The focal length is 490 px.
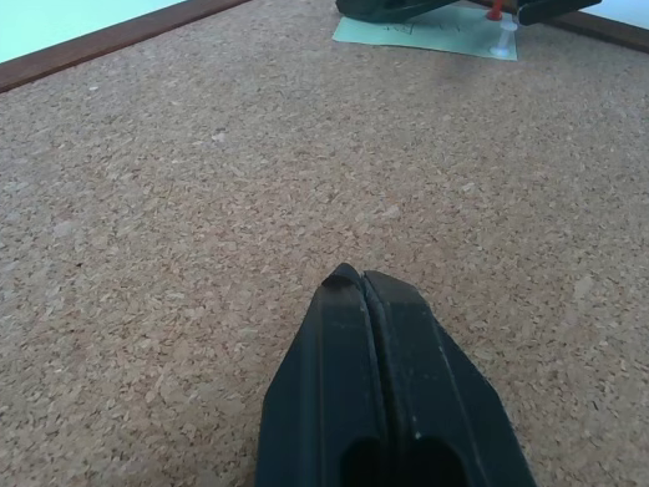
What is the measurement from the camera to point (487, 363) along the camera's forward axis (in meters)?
0.100

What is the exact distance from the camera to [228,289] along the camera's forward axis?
4.39 inches

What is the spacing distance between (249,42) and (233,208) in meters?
0.101

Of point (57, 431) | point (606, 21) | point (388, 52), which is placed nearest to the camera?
point (57, 431)

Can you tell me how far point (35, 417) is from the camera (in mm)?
90

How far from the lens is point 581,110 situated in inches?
6.64

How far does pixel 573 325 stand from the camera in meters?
0.107

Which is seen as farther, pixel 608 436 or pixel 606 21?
pixel 606 21

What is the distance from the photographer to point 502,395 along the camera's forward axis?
0.312 feet

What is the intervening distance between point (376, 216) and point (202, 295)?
0.049 m

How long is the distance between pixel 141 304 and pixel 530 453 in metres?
0.084

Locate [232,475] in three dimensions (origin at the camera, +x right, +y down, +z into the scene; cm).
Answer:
(-1.6, 4.0, 8.4)

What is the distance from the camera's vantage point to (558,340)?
4.09 inches

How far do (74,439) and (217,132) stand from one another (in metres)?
0.098

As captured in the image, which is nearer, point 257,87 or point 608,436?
point 608,436

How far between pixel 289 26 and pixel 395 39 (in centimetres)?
4.6

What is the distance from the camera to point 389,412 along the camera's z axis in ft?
0.203

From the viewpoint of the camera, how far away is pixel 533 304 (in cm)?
11.0

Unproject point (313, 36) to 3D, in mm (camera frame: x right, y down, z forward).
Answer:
(-5, -86, 204)

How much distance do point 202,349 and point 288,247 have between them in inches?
1.32

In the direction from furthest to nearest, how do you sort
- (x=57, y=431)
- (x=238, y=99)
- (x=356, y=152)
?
(x=238, y=99) → (x=356, y=152) → (x=57, y=431)

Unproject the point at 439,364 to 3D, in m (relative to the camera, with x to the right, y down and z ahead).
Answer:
(0.016, 0.017, 0.067)

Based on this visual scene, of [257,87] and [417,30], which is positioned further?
[417,30]
